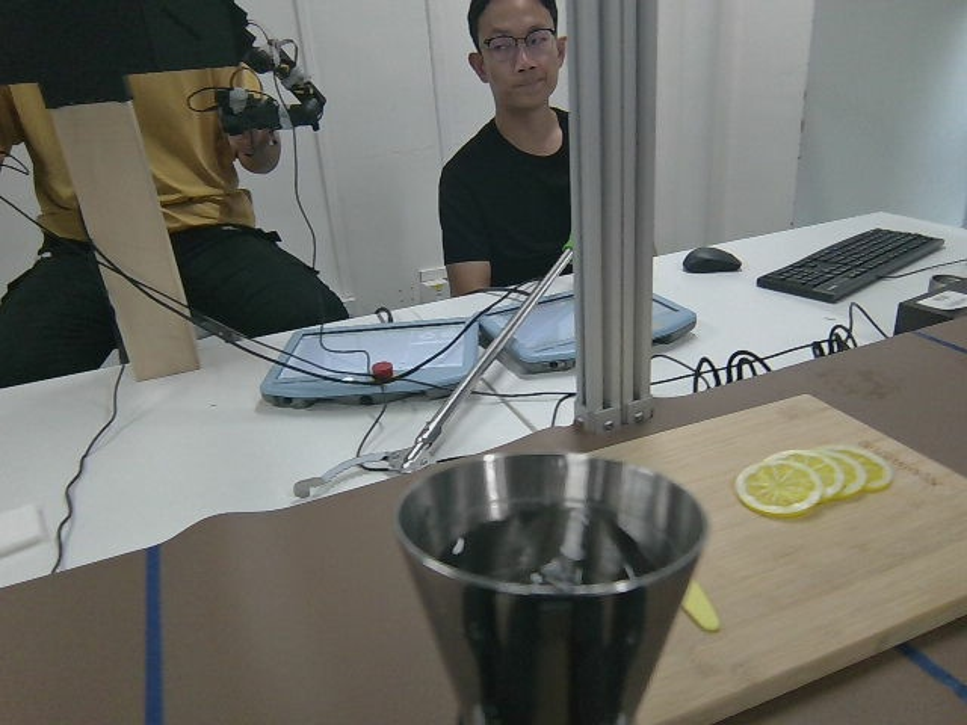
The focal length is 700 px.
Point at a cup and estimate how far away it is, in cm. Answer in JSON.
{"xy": [552, 562], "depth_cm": 13.2}
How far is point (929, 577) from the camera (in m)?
0.421
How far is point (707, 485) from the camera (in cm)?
52.1
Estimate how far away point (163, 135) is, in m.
1.379
